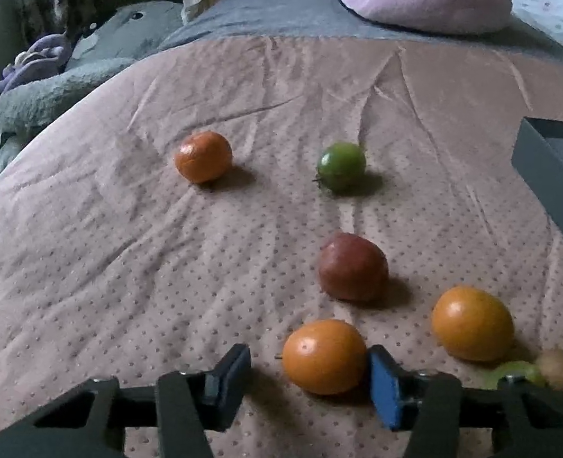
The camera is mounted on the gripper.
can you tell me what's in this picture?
a black gripper is reaching around a round orange fruit on a pinkish bedspread, with more round fruit in orange, green and dark red scattered about and part of a dark box at the right edge.
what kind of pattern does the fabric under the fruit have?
it's covered in small, evenly spaced dots.
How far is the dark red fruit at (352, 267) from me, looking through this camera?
0.182 m
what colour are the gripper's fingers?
they're mostly black, with a bluish look on part of the right one.
